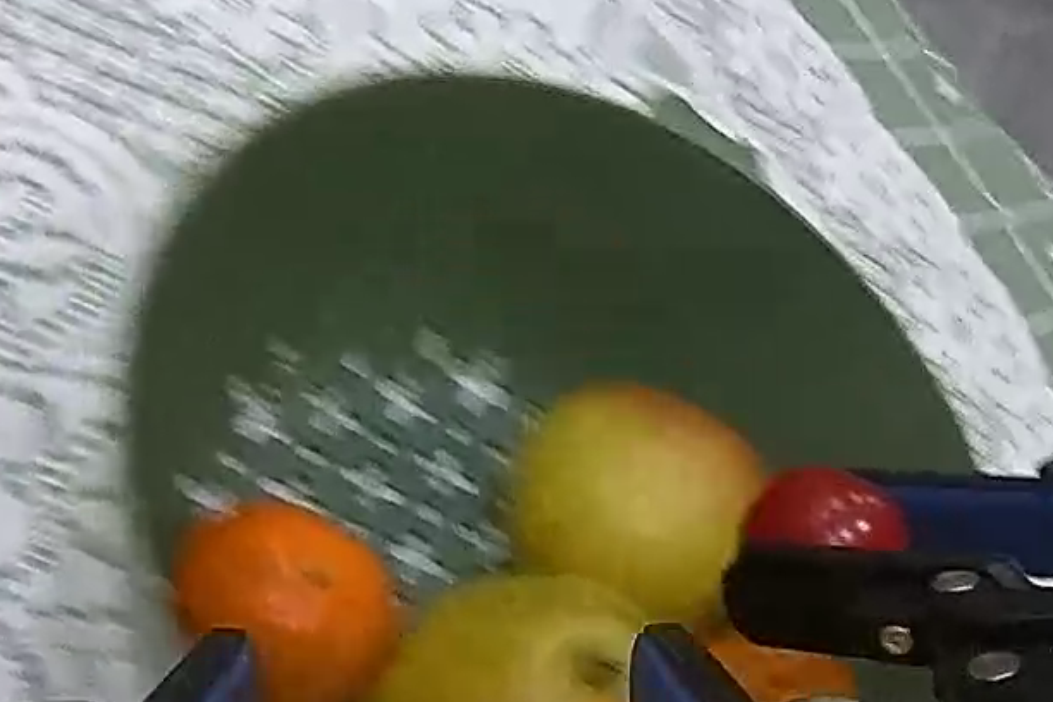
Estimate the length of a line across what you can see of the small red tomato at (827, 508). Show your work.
True size ~ 2.7 cm
Endpoints: (752, 504), (900, 512)
Size in pixels = sqrt((900 - 752)**2 + (512 - 504)**2) = 148 px
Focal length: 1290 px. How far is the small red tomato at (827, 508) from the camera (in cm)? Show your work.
Distance = focal length * true size / size in pixels = 1290 * 2.7 / 148 = 23.5 cm
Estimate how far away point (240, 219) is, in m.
0.254
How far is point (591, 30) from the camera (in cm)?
45.7
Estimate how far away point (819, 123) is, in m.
0.492
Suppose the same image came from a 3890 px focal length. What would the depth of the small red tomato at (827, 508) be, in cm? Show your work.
Distance = focal length * true size / size in pixels = 3890 * 2.7 / 148 = 71.0 cm
